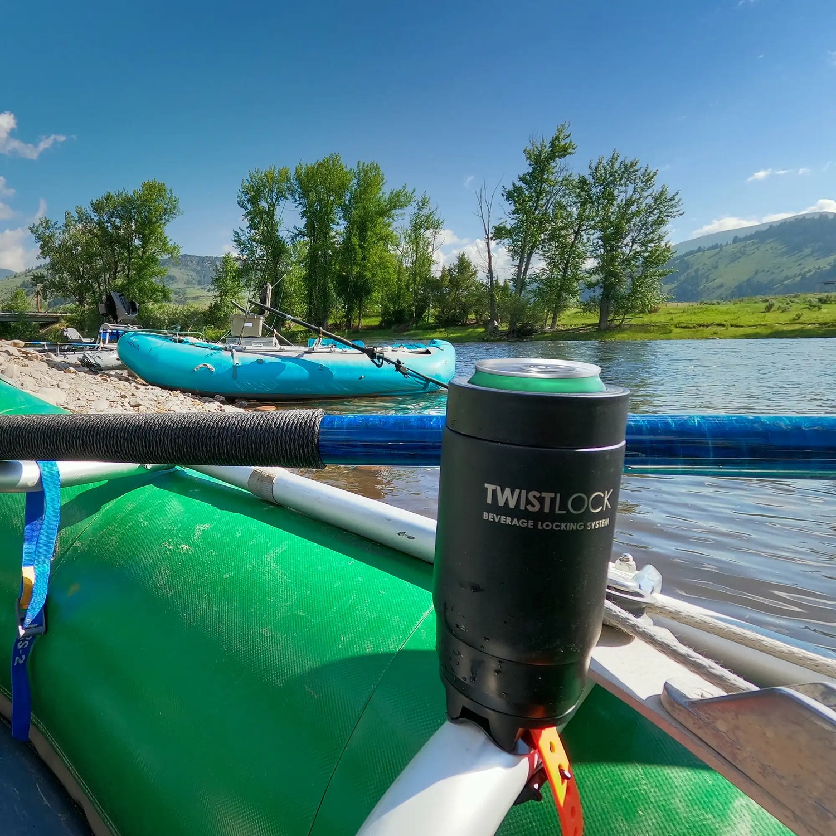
distance between the white metal tube bar at (337, 506) and pixel (385, 717) = 15.6 in
depth of the white metal tube bar at (337, 506) = 41.7 in
lens-to-pixel (10, 445) distance = 34.4 in
camera-to-pixel (37, 646) distance = 40.2 in
line length pixel (37, 646) to pixel (10, 445) = 14.0 in
